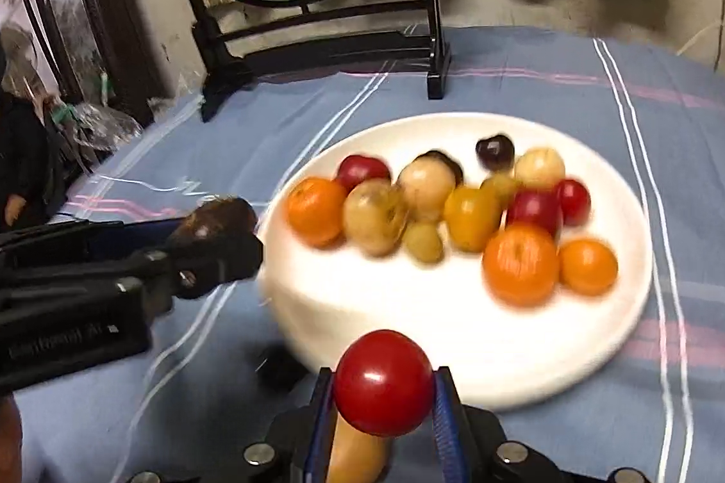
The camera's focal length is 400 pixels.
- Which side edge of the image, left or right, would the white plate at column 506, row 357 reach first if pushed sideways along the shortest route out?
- Right.
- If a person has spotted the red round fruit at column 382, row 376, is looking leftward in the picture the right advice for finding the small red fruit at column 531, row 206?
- No.
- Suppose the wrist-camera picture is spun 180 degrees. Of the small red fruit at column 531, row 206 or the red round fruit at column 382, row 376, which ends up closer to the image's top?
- The red round fruit.
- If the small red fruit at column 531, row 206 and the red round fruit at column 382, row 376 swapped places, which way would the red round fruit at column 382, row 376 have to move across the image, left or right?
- Right.
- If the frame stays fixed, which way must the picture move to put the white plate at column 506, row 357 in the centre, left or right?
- Left.
